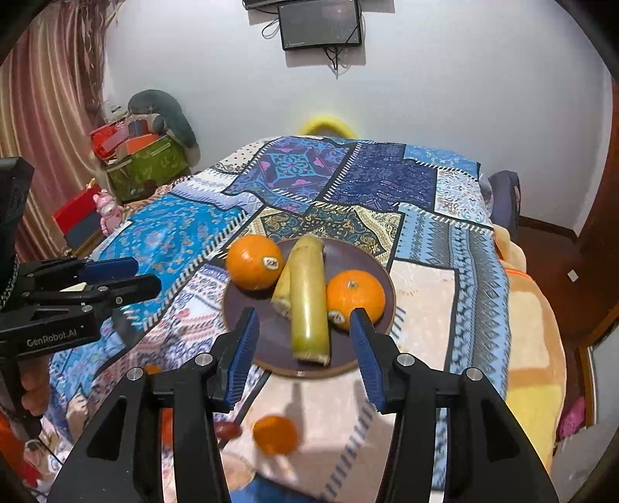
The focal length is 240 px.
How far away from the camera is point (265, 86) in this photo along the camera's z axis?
1087 millimetres

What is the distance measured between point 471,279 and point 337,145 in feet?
1.52

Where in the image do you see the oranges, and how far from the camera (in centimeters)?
[253,261], 25.6 centimeters

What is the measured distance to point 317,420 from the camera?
0.18m

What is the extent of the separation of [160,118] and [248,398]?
5.391ft

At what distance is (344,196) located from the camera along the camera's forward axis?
1.439 ft

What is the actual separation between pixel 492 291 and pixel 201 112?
167.0 cm

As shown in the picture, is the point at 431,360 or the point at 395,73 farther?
the point at 395,73

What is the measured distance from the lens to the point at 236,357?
0.08 meters

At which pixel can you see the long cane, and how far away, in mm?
[308,298], 214 mm

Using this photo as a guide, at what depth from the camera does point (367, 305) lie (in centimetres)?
21.4

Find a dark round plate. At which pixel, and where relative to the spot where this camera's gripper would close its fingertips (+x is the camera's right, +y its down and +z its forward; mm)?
[267,341], offset (-37, 51, 107)

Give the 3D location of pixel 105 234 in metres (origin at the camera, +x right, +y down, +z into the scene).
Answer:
(-0.829, -0.092, 0.756)

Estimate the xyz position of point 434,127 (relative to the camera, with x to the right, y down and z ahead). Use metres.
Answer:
(0.710, -0.692, 1.002)

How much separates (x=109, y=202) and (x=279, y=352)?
963 millimetres

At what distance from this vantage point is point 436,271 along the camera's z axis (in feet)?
0.94

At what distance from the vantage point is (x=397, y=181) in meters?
0.43

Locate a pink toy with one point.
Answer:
[106,211]

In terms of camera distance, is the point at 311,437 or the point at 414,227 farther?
the point at 414,227

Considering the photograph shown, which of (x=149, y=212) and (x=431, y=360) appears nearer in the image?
(x=431, y=360)

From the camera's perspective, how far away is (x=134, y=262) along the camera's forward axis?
173mm
